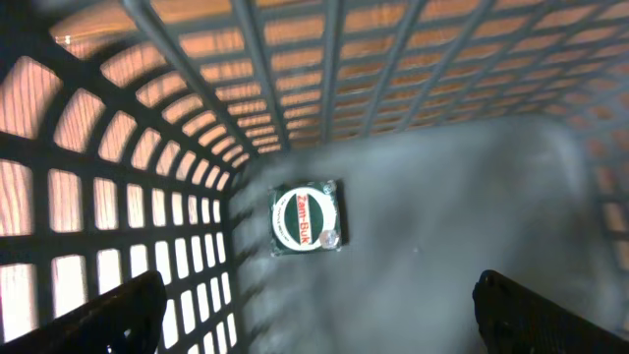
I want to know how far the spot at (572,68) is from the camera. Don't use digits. twenty-three centimetres
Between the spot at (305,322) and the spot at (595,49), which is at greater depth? the spot at (305,322)
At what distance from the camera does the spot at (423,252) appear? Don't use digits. thirty-one centimetres
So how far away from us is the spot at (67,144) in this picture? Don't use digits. thirteen centimetres
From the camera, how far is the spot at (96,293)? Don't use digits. fourteen centimetres
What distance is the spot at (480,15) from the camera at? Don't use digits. fifteen centimetres
